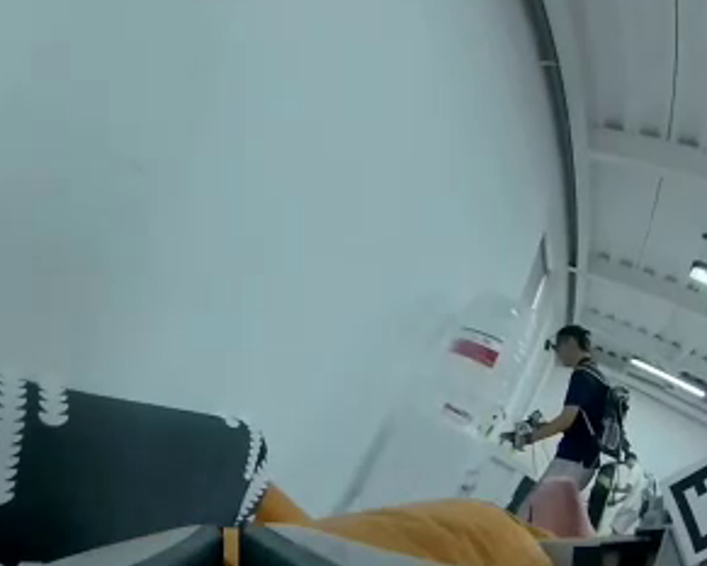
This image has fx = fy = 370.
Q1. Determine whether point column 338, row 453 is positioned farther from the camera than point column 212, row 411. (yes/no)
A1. yes

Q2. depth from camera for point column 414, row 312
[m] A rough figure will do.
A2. 1.34m

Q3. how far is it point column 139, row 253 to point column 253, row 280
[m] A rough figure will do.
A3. 0.25m

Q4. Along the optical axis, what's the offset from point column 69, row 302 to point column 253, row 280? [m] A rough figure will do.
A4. 0.29m

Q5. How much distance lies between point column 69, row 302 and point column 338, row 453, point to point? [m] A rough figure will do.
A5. 1.02m

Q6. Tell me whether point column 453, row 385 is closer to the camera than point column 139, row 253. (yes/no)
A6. no

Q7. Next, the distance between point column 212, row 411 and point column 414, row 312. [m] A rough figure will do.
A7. 0.83m

